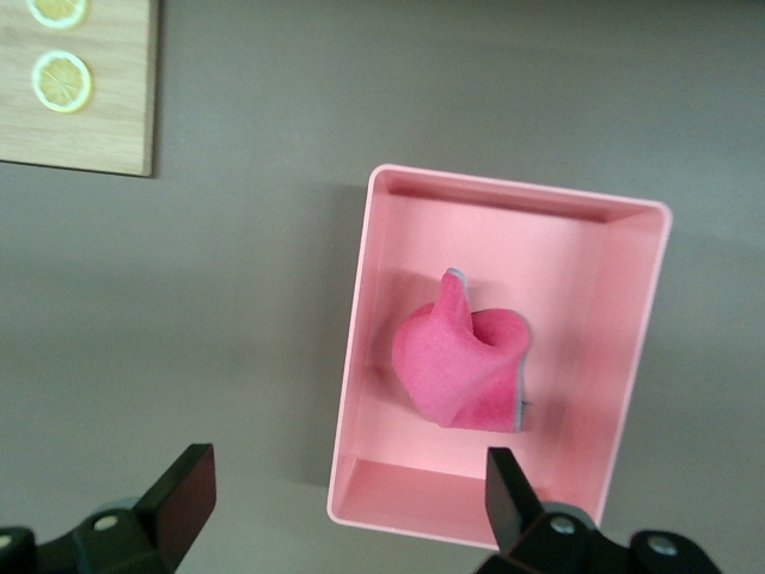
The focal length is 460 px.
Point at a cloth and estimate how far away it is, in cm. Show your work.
Pixel: (460, 365)
Opposite edges: (393, 341), (525, 357)
Size in the image = √((525 − 393)² + (357 − 341)²) = 133 px
Physical size ≈ 13.2 cm
Depth = focal length × physical size / size in the image = 460 × 13.2 / 133 = 45.7 cm
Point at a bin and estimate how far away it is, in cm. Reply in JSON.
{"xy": [622, 347], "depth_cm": 41.0}
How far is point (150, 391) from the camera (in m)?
0.524
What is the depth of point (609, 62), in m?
0.443
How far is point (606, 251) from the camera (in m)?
0.463
